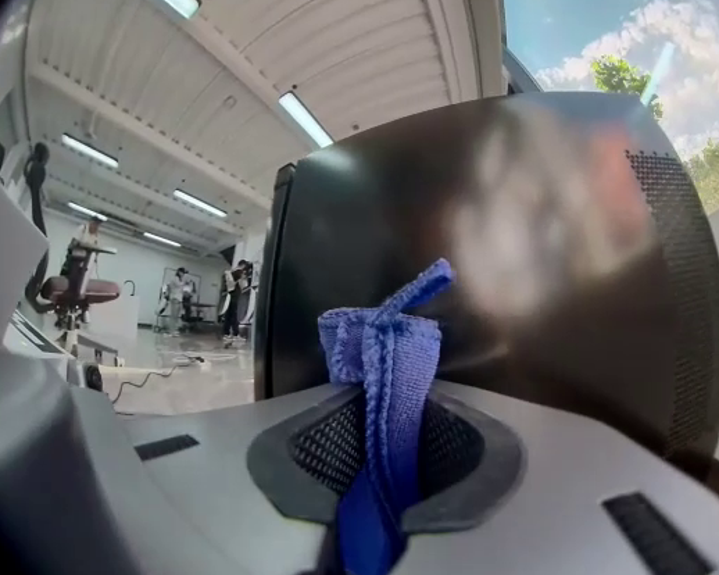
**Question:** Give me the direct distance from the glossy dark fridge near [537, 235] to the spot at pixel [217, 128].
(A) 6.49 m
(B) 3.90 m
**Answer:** B

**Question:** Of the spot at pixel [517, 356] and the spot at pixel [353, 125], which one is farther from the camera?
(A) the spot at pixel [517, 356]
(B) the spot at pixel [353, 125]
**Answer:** B

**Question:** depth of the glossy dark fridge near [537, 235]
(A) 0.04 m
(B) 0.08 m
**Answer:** B

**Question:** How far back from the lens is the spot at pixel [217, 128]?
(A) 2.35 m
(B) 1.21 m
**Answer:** A

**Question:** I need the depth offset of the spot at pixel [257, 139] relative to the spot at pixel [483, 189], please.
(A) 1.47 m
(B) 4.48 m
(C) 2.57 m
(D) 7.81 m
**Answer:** C

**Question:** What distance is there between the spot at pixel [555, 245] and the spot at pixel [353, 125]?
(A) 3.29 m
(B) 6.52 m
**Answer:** A

